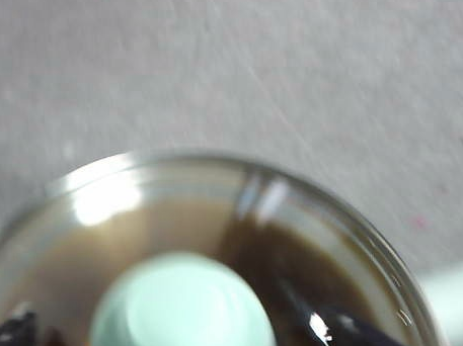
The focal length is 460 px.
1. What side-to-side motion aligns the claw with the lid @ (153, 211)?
left 0.012 meters
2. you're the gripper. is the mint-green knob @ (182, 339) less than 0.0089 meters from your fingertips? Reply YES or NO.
NO
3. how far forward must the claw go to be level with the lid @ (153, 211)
0.067 meters
